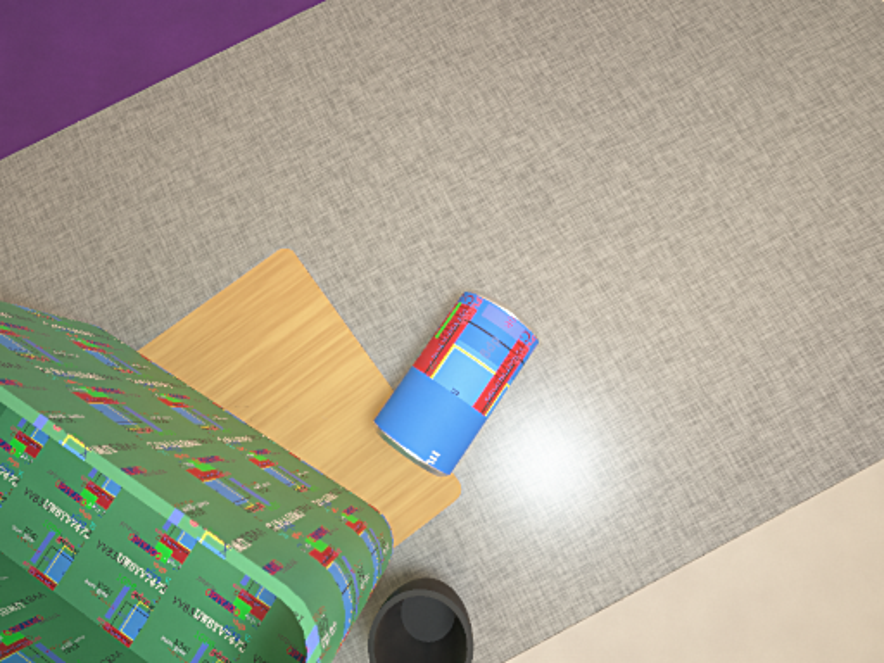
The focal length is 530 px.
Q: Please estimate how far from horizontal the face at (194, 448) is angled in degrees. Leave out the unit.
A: 90
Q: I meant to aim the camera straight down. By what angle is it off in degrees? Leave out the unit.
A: 10
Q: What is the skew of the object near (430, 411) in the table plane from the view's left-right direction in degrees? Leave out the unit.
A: 55
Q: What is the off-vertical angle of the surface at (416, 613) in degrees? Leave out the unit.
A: 90
